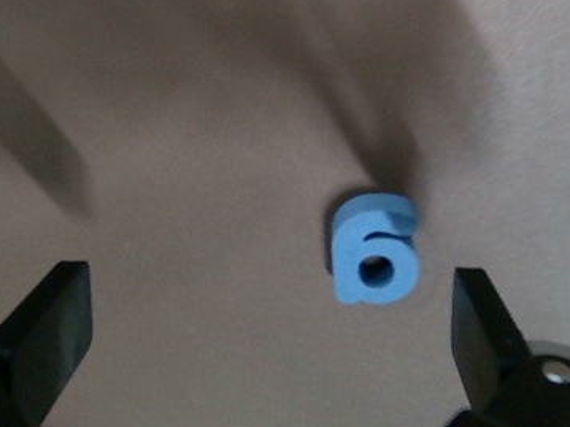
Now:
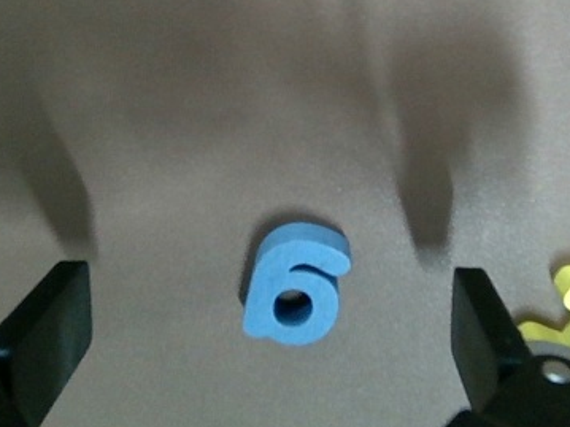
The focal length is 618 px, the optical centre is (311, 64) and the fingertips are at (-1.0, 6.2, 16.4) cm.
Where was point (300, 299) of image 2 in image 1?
[380, 263]
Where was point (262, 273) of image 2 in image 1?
[340, 248]
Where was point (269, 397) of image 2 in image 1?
[380, 350]
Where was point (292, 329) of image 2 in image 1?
[381, 289]
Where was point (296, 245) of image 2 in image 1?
[362, 217]
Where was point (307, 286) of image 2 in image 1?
[383, 250]
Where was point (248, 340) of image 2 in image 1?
[344, 306]
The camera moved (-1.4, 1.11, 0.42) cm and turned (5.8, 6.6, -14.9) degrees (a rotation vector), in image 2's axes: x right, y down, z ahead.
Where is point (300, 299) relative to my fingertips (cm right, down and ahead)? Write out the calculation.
Match in image 1: (380, 263)
Lens distortion: small
Corrected for the turn = (380, 263) rotated by (-5.8, -6.6, 14.9) degrees = (247, 336)
Disparity in x = 247 - 300 = -53 px
Pixels from centre = 247 - 311 = -64 px
Depth = (focal length · move right - pixels from centre · move ahead) / disparity = (618 · (-1.4) - (-64) · 0.42) / (-53) = (-865.2 - (-26.88)) / (-53) = -838.32 / (-53) = 15.8 cm
Right of the camera = (x - centre x) · depth / focal length = (300 - 311) · 15.8 / 618 = -0.3 cm
Down from the camera = (y - centre y) · depth / focal length = (299 - 64) · 15.8 / 618 = 6.0 cm
From the fingertips = (right, down, depth) - fingertips = (-0.3, 6.0, 15.8) - (-1.0, 6.2, 16.4) = (0.7, -0.2, -0.6) cm
Would closing now pinch that exact spot? yes
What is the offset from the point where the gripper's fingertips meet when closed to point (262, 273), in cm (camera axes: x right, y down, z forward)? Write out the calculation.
Match in image 1: (340, 248)
Lens distortion: small
Corrected for the turn = (340, 248) rotated by (-5.8, -6.6, 14.9) degrees = (210, 311)
Disparity in x = 210 - 262 = -52 px
Pixels from centre = 210 - 311 = -101 px
Depth = (focal length · move right - pixels from centre · move ahead) / disparity = (618 · (-1.4) - (-101) · 0.42) / (-52) = (-865.2 - (-42.42)) / (-52) = -822.78 / (-52) = 15.8 cm
Right of the camera = (x - centre x) · depth / focal length = (262 - 311) · 15.8 / 618 = -1.3 cm
Down from the camera = (y - centre y) · depth / focal length = (273 - 64) · 15.8 / 618 = 5.3 cm
From the fingertips = (right, down, depth) - fingertips = (-1.3, 5.3, 15.8) - (-1.0, 6.2, 16.4) = (-0.3, -0.9, -0.6) cm
Would closing now pinch that exact spot? yes
